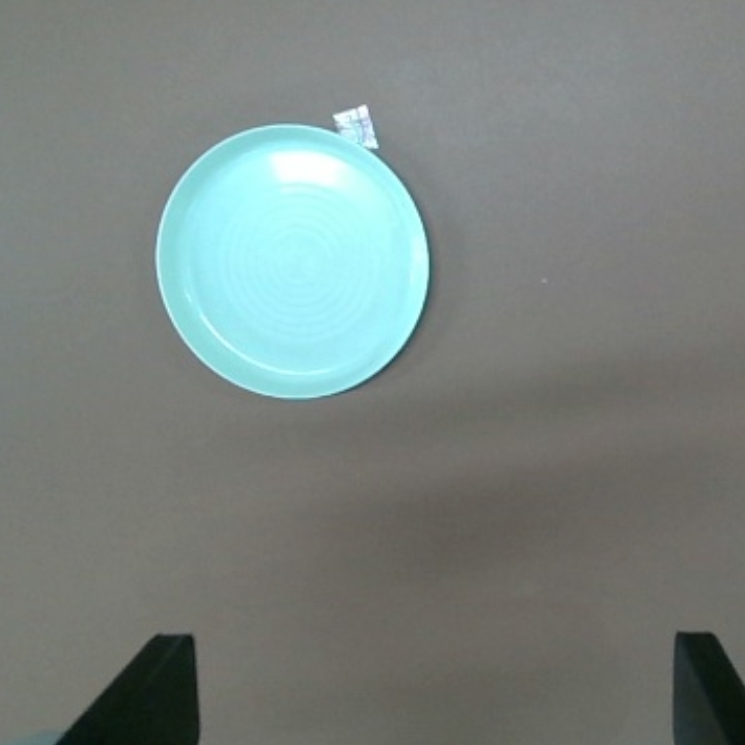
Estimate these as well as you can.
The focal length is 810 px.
What lateral offset do the fingertips have to make up to be aligned with the small white tag at pixel <363, 122>?
Answer: 7.5 cm to the left.
Quick check: fingertips to the small white tag at pixel <363, 122>, along the approach axis, how far?
Answer: Roughly 40.5 cm.
Up or down, in the image from the gripper's camera, to point the fingers at the small white tag at pixel <363, 122>?
Answer: Up.
